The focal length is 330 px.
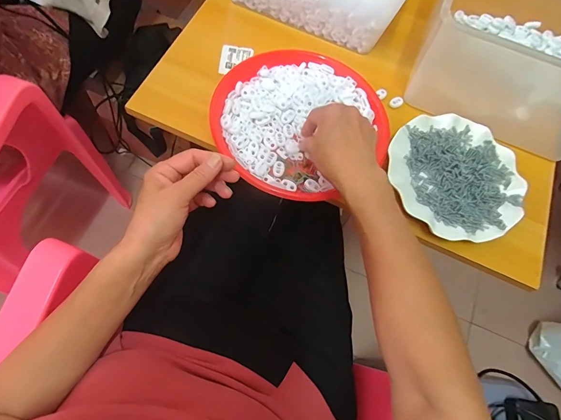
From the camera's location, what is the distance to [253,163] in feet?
1.45

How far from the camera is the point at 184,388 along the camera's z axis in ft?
0.90

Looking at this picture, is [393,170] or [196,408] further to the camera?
[393,170]

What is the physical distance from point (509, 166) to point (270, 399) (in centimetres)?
43.5

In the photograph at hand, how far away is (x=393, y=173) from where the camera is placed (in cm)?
46.1

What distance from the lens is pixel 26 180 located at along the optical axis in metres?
0.56

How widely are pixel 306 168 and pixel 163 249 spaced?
0.763 ft

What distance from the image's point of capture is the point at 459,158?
1.603ft

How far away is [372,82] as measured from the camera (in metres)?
0.54

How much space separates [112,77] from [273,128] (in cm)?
55.6

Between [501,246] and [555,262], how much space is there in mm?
706

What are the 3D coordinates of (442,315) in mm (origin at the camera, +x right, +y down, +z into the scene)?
(132, 89, 288)

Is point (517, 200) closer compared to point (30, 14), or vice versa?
point (517, 200)

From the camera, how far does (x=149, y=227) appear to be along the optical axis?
0.939 feet

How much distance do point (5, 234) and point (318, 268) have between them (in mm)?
589

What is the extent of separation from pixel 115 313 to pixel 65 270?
10.7 cm

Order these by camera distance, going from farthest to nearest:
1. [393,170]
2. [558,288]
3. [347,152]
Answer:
[558,288]
[393,170]
[347,152]

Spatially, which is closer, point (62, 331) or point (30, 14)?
point (62, 331)

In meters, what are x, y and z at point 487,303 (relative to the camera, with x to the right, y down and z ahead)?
(0.531, 0.247, 0.918)

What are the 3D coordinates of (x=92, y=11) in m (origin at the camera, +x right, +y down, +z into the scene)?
(-0.323, -0.338, 0.554)

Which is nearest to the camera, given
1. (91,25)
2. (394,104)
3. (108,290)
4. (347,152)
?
(108,290)

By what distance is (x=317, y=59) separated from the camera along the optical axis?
515 millimetres

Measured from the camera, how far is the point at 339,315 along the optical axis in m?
0.51
